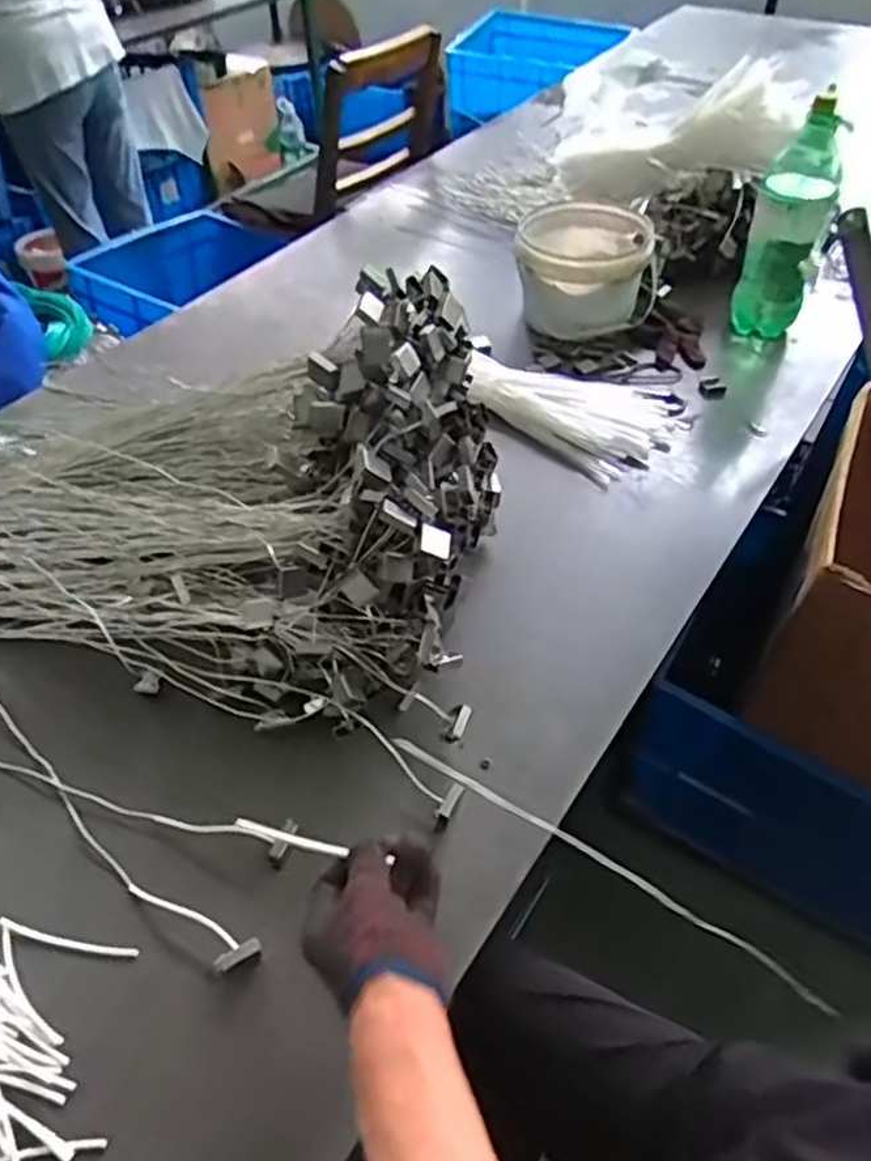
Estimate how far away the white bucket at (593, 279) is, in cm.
129.0
